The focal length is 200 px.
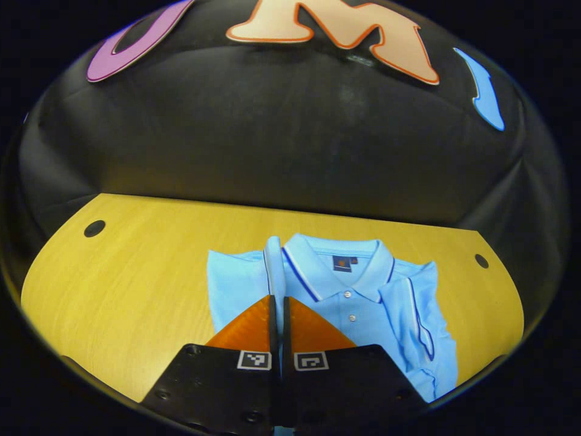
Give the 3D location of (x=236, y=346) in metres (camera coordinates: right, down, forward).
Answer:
(-0.026, 0.072, 0.072)

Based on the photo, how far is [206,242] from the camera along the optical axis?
0.814ft

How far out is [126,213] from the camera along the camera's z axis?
0.269m

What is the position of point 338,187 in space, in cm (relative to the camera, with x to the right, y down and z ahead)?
(7.9, -5.7, 30.7)

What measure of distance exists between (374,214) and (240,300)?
29.5 cm

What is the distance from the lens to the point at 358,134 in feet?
0.786

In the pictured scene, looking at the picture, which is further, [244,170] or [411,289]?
[244,170]

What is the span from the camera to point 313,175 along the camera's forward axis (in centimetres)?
29.3

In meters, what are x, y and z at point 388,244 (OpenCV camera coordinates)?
(0.164, 0.050, 0.291)

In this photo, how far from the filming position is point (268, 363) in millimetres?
56

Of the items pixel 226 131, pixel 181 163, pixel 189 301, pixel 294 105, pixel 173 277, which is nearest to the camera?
pixel 189 301

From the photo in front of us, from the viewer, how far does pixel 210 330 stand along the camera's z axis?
14.3 centimetres

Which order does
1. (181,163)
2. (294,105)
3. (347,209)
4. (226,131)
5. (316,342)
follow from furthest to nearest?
(347,209), (181,163), (226,131), (294,105), (316,342)

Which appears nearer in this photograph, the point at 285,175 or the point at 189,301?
the point at 189,301

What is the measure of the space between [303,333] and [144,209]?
0.358 m

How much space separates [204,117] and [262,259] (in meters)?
0.233

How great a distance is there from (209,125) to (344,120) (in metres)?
0.188

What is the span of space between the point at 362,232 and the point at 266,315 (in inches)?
9.87

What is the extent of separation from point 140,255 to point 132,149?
212 millimetres

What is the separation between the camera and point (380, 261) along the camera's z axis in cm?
23.8

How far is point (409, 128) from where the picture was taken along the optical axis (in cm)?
22.3

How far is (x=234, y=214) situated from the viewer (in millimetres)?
315

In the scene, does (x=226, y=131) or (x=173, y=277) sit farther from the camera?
(x=226, y=131)
